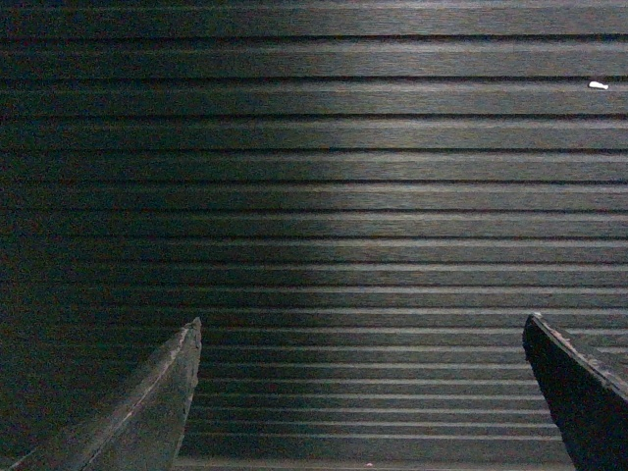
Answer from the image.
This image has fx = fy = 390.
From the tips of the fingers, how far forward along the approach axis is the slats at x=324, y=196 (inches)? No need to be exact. 8 in
